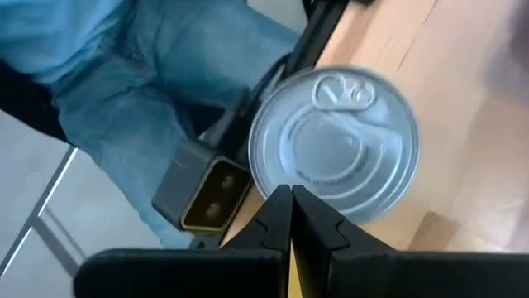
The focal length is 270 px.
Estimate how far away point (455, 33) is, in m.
0.160
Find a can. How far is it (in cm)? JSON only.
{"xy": [335, 144], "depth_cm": 12.5}
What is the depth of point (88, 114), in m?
0.384
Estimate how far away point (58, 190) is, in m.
1.533
